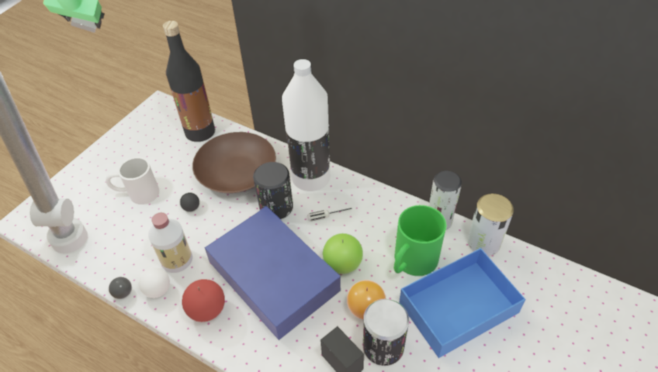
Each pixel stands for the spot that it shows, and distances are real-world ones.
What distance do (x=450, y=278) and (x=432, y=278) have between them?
5.1 cm

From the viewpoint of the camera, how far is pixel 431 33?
4.395 ft

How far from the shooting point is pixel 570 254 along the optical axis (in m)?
1.601

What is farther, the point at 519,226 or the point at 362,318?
the point at 519,226

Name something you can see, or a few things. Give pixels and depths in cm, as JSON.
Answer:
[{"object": "ball", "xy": [119, 287], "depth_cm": 103.9}, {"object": "mug", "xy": [139, 186], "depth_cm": 117.7}]

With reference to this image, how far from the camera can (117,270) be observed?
3.645 feet

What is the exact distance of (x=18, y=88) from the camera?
2.807m

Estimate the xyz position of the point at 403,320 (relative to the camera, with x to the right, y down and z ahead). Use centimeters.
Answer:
(12.2, 21.9, 90.2)

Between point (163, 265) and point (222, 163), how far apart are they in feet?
0.974

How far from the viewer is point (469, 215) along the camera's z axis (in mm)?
1718

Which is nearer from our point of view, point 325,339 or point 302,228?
point 325,339

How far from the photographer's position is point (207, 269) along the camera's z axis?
1106 mm

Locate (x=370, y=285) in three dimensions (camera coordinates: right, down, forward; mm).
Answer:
(75, 179, 998)

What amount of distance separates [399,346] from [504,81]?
721mm

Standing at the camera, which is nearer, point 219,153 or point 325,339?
point 325,339

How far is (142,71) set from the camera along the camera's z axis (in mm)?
2870

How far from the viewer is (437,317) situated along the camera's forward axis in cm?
102.1

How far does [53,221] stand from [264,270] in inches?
16.57
